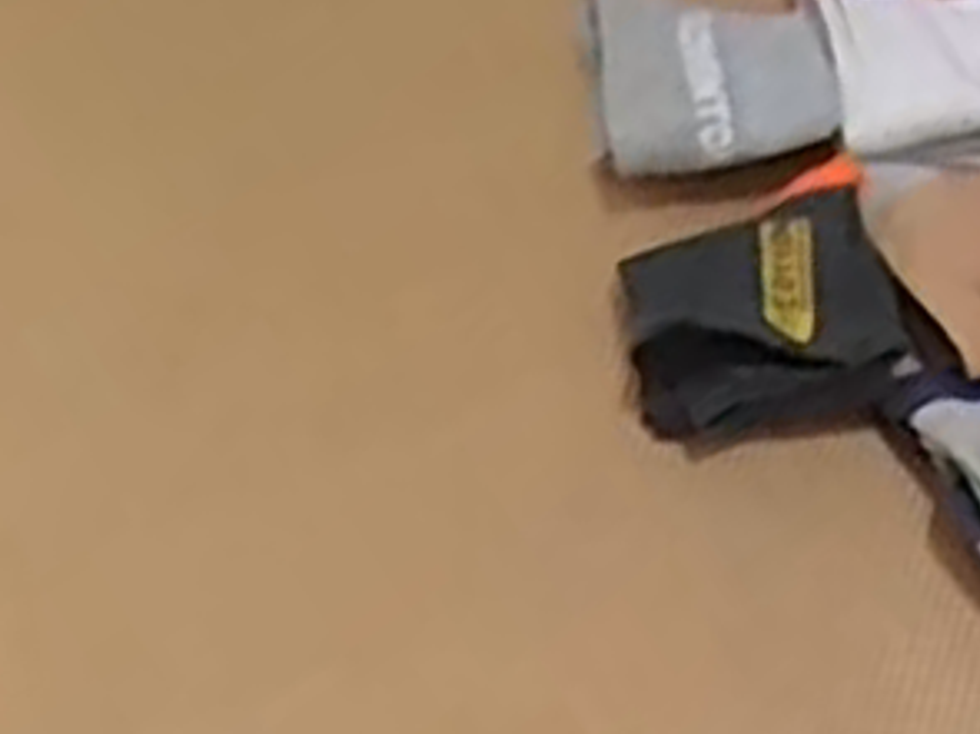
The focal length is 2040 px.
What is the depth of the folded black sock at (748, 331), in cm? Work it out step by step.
Opposite edges: (629, 370), (898, 289)
Physical span ≈ 9.6 cm
Span in the image = √((898 - 629)² + (370 - 289)²) = 281 px
Depth = focal length · physical span / span in the image = 2040 · 9.6 / 281 = 69.7 cm
